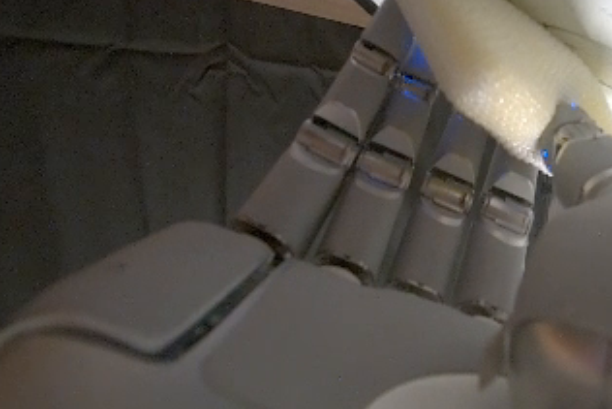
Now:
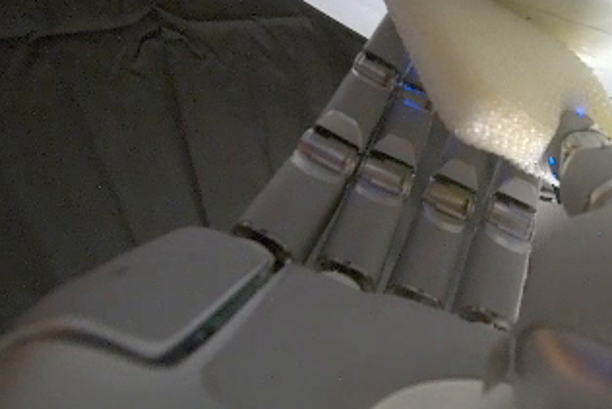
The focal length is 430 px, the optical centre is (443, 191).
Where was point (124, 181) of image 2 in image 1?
[157, 196]
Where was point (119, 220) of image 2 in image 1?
[141, 232]
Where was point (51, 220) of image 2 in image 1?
[78, 219]
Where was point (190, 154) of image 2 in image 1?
[225, 182]
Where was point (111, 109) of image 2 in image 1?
[162, 125]
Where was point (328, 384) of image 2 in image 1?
moved
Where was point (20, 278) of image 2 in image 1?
[32, 271]
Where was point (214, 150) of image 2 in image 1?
[248, 182]
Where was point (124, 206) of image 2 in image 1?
[150, 220]
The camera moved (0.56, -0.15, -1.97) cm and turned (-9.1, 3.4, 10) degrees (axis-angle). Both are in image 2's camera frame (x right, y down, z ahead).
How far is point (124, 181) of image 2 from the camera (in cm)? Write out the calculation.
Match in image 1: (157, 196)
Lens distortion: small
With the camera's turn undone = (157, 196) rotated by (9.1, -3.4, -10) degrees = (118, 181)
Parallax in x = 118 − 124 = -6 px, too small to triangulate
Estimated depth ≈ 55.1 cm
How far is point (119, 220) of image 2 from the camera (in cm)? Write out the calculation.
Match in image 1: (141, 232)
Lens distortion: small
With the camera's turn undone = (141, 232) rotated by (9.1, -3.4, -10) degrees = (112, 220)
Parallax in x = 112 − 119 = -7 px, too small to triangulate
Estimated depth ≈ 55.5 cm
